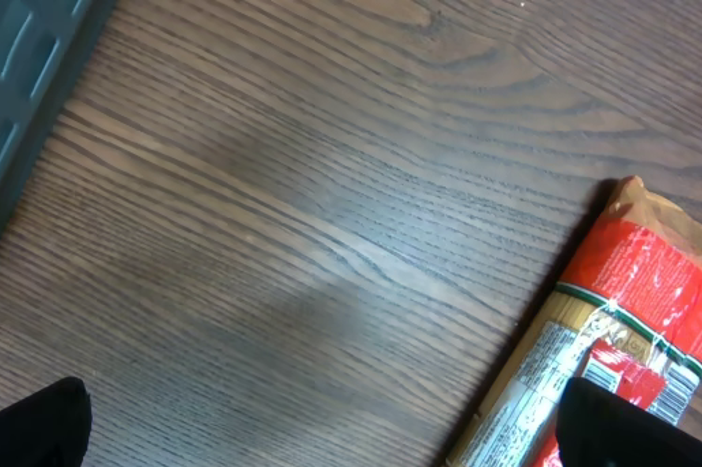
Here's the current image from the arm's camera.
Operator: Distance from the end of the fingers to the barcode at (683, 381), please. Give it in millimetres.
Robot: 211 mm
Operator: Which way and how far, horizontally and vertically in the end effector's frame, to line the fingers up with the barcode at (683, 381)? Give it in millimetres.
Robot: right by 175 mm, down by 78 mm
